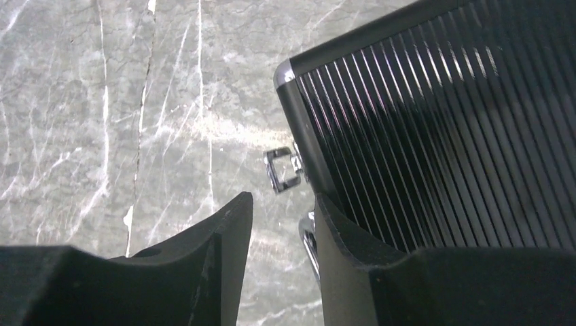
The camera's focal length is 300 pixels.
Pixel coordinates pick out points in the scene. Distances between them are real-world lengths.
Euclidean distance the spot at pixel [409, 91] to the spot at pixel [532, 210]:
84 millimetres
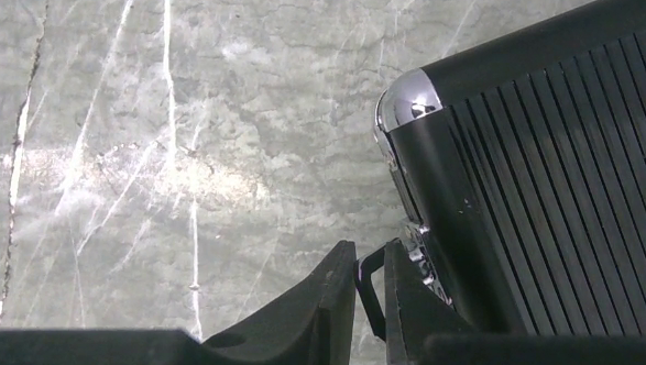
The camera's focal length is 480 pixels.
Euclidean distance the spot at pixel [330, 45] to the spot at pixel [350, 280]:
114 millimetres
